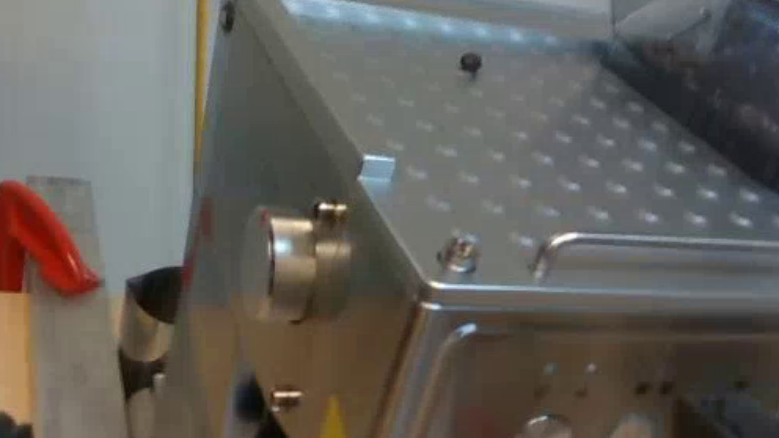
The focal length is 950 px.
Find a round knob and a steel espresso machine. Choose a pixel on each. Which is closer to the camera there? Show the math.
Round knob: at (278, 251), depth ≈ 29.8 cm
Steel espresso machine: at (498, 228), depth ≈ 26.2 cm
Compare the depths: 26.2 < 29.8
Closer to the camera: steel espresso machine
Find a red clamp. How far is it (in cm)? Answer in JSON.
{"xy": [22, 225], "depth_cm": 68.3}
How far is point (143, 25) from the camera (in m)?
0.962
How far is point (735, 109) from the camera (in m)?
0.359
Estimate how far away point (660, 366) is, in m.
0.264
